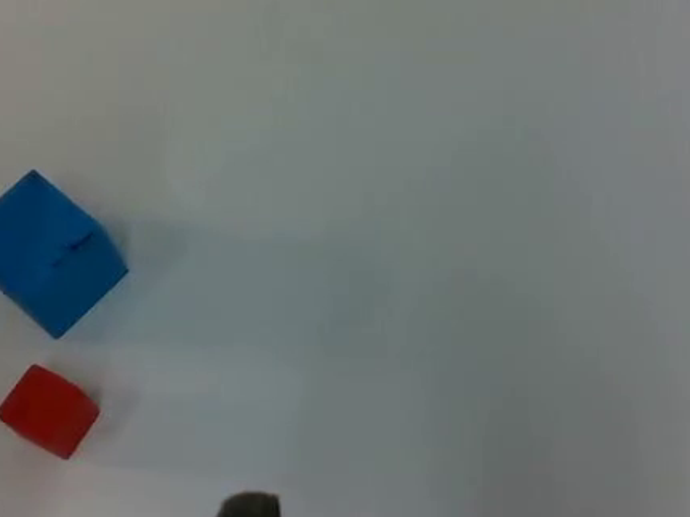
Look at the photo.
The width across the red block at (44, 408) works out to 0.038 meters.
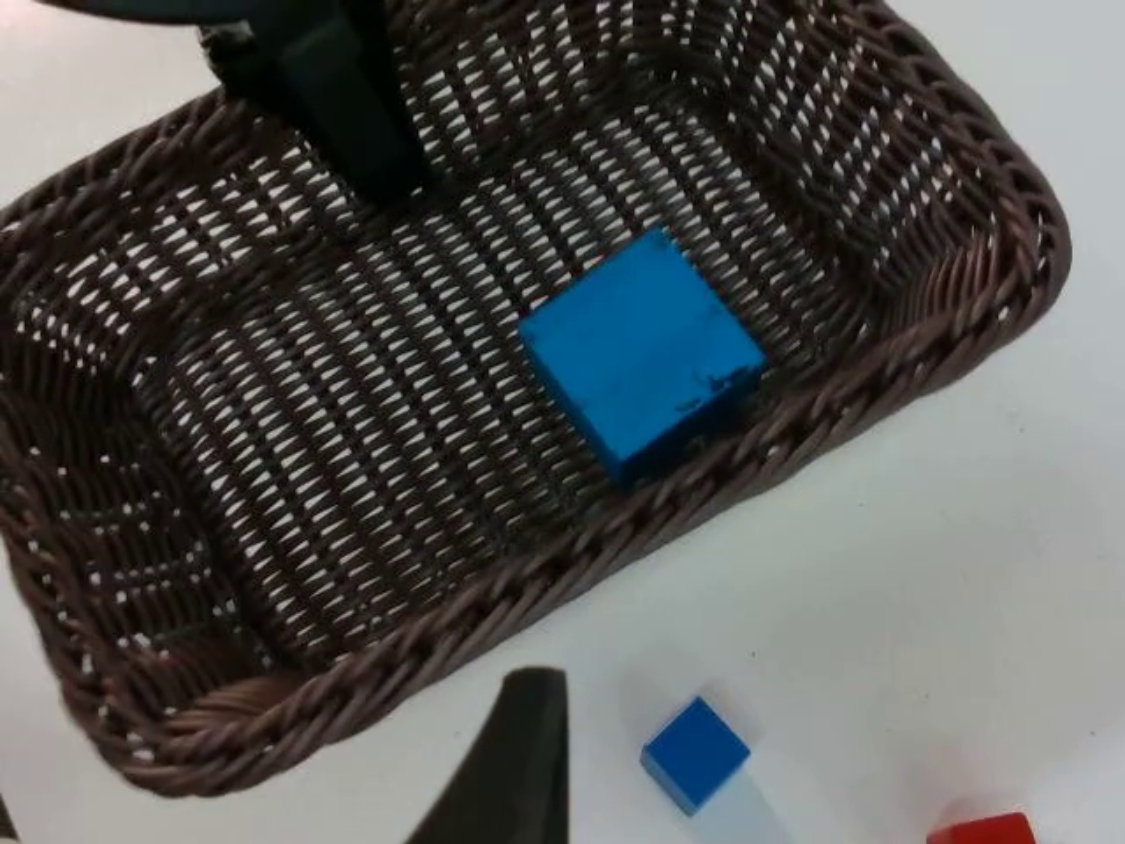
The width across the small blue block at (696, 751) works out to 0.033 meters.
